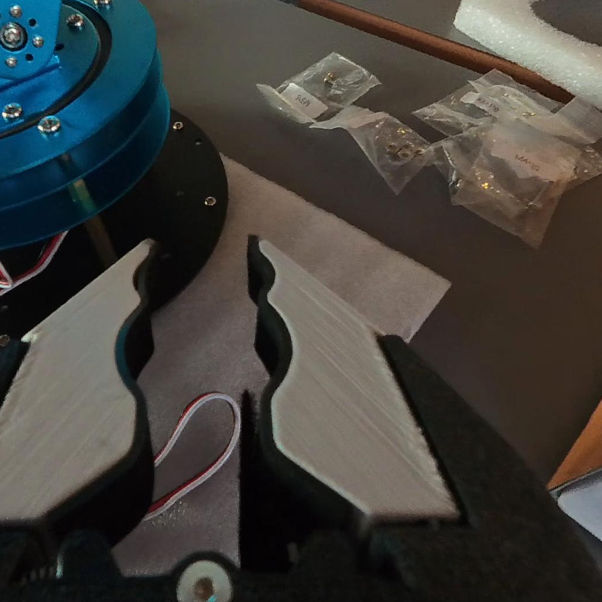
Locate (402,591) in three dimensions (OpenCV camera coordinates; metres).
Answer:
(0.010, 0.032, 0.055)

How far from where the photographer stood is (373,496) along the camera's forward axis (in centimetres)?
6.9

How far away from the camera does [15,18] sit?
4.61 inches

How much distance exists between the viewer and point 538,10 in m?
0.32

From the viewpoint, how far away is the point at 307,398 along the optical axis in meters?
0.08

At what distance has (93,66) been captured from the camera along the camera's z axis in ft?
0.47

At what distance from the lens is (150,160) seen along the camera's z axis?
0.16 m

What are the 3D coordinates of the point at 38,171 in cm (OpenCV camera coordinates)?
(-7.9, -3.8, 12.5)

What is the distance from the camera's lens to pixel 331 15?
0.33 meters

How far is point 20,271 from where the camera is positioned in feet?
0.57

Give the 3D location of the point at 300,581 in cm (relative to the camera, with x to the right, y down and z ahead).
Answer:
(-0.1, 3.1, 5.4)

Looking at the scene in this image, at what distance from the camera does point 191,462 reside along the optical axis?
0.15 metres
